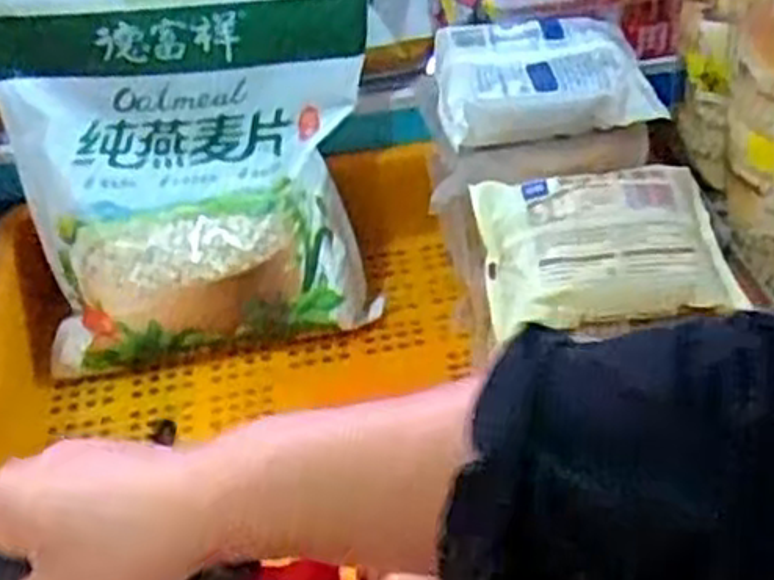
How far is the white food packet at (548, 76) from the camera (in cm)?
81.6
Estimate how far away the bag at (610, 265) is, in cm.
72.6
